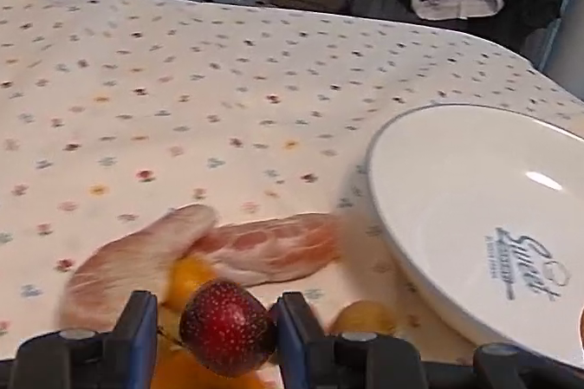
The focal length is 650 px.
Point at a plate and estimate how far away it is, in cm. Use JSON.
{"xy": [503, 215], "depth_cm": 33.7}
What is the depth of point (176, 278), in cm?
24.0
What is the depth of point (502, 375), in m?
0.086
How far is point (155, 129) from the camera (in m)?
0.362
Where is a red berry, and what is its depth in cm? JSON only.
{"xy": [224, 327], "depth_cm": 14.0}
